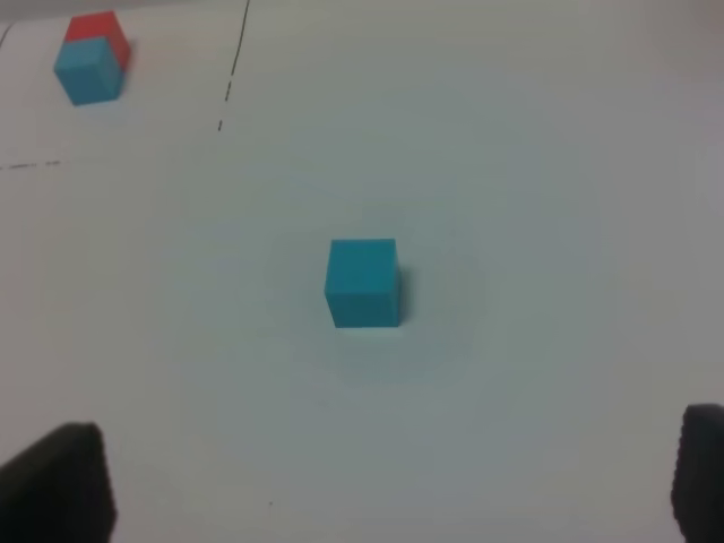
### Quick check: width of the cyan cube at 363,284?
4 cm.

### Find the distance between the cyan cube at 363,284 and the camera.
40 cm.

